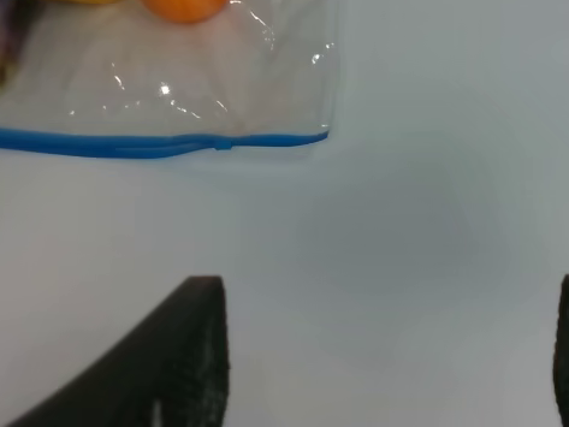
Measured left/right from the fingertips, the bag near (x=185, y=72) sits 11.9 cm to the left.
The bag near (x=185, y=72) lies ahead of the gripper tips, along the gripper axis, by 40.0 cm.
